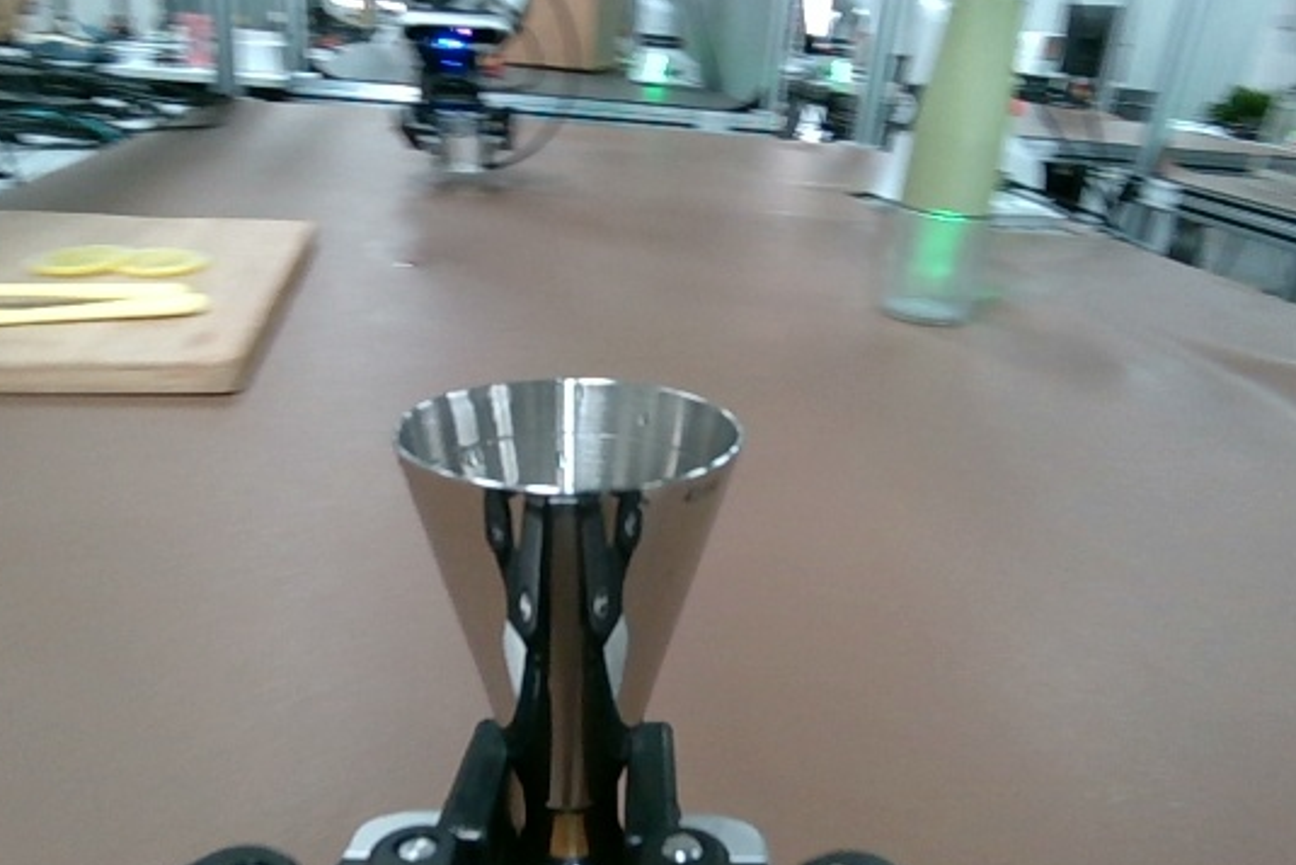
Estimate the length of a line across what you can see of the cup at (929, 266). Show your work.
True size ≈ 7.3 cm
Endpoints: (882, 262), (981, 272)
Apparent size = √((981 - 882)² + (272 - 262)²) = 100 px
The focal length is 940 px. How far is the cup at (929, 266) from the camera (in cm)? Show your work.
Distance from the camera = focal length × true size / apparent size = 940 × 7.3 / 100 = 68.6 cm
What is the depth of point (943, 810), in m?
0.260
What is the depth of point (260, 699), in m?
0.277
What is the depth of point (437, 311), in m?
0.634
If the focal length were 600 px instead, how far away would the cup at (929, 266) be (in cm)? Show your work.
Distance from the camera = focal length × true size / apparent size = 600 × 7.3 / 100 = 43.8 cm
